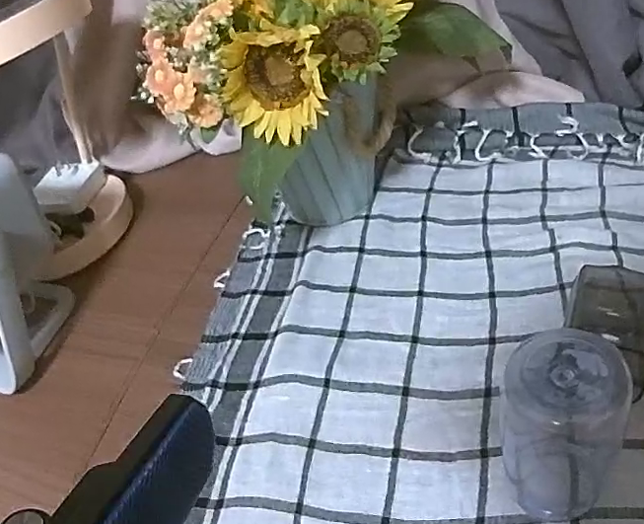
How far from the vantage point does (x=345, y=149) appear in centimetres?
55.6

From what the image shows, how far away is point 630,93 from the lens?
0.595 meters

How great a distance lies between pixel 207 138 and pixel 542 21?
1.333 feet

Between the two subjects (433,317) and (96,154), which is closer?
(433,317)

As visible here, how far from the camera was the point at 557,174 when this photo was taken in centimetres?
60.2

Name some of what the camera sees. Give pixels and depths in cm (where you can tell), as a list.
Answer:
- dark grey square glass [611, 310]
- clear bluish plastic cup [564, 423]
- sunflower vase [325, 160]: 55.8 cm

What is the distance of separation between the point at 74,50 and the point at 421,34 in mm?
470

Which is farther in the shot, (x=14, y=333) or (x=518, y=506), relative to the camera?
(x=14, y=333)

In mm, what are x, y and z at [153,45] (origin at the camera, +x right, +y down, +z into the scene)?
(-144, -170, 460)

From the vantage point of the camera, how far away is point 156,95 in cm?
45.9

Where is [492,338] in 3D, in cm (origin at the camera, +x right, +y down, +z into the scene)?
(13.2, 6.1, 45.9)

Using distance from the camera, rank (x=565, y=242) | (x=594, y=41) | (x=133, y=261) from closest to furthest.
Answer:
(x=565, y=242) < (x=594, y=41) < (x=133, y=261)

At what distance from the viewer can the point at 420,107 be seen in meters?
0.680

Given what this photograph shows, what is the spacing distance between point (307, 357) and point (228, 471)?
0.114 meters

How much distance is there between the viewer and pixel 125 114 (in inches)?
32.12

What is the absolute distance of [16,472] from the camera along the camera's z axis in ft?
1.486

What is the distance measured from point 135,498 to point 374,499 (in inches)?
12.57

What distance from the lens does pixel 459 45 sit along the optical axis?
1.773ft
